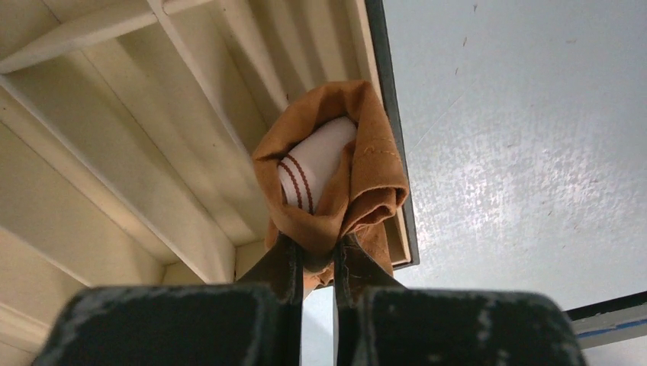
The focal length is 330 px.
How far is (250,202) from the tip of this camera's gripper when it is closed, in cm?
8.0

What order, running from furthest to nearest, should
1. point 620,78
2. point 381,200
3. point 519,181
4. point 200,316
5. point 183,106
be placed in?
1. point 519,181
2. point 620,78
3. point 183,106
4. point 381,200
5. point 200,316

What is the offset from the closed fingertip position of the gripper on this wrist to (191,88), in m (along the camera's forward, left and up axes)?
(0.008, 0.063, 0.064)

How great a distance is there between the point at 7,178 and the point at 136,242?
0.084 m

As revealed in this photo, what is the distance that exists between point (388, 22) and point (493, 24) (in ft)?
0.170

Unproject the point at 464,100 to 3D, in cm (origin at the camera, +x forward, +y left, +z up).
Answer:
(18.3, -7.7, 4.7)

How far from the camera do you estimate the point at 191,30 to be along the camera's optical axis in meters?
0.109

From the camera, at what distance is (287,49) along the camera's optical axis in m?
0.150

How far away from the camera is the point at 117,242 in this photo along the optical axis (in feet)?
0.680

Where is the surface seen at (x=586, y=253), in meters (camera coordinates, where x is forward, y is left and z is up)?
(0.318, -0.255, -0.069)

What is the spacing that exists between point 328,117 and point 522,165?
167 millimetres

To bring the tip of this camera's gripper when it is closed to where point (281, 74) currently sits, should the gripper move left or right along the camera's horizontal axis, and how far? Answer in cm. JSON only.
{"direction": "left", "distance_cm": 2.0}

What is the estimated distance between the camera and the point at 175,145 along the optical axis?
177 mm

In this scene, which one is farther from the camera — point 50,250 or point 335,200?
point 50,250

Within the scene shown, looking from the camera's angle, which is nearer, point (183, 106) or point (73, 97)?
point (73, 97)

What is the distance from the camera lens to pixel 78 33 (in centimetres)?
10.2

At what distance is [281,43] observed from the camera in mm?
148

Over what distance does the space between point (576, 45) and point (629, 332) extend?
526 millimetres

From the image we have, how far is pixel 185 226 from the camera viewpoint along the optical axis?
0.603ft

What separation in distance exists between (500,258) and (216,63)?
0.977 feet

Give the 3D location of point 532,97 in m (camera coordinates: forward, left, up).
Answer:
(0.187, -0.119, 0.049)

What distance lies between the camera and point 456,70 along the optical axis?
0.171 m

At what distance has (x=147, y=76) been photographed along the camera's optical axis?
151 millimetres

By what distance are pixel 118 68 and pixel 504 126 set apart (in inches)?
8.26

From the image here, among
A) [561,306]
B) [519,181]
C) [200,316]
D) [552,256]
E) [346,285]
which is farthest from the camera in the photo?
[561,306]

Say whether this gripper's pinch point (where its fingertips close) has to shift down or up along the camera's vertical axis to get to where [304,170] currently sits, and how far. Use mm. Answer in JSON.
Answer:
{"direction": "up", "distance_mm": 23}

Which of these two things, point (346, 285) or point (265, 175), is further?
point (265, 175)
